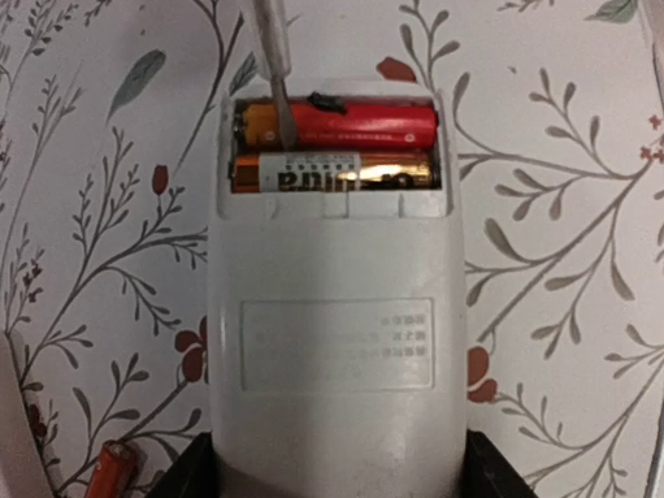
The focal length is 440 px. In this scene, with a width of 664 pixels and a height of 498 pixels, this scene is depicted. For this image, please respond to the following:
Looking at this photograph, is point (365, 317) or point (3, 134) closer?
point (365, 317)

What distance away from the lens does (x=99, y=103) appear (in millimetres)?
122

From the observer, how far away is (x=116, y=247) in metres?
0.116

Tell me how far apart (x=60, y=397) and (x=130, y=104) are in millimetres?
92

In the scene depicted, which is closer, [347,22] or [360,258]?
[360,258]

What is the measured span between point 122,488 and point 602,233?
145 mm

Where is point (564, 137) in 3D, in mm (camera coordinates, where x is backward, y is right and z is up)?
(-101, 60, 28)

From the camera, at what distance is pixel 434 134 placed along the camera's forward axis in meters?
0.092

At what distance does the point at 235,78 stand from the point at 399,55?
0.046 m

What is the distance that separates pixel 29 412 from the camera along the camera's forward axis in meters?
0.116

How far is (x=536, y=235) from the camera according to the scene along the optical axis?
100 millimetres

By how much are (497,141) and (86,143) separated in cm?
12.0

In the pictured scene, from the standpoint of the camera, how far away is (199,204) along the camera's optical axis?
0.371 feet

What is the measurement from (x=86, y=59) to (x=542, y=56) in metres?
0.144

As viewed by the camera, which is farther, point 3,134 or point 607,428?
point 3,134

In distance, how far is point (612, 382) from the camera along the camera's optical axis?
0.093 m

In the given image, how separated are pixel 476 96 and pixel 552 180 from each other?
0.095 feet

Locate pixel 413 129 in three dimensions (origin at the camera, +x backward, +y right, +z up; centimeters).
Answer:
(-9.2, 1.8, 2.6)

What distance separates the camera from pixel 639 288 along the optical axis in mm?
94

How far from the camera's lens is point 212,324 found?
0.087 meters

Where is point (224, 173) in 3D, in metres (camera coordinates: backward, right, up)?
(-0.090, -0.023, 0.016)

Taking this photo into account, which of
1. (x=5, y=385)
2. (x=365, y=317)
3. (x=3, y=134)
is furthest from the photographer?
(x=3, y=134)

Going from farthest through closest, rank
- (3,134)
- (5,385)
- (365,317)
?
(3,134)
(5,385)
(365,317)
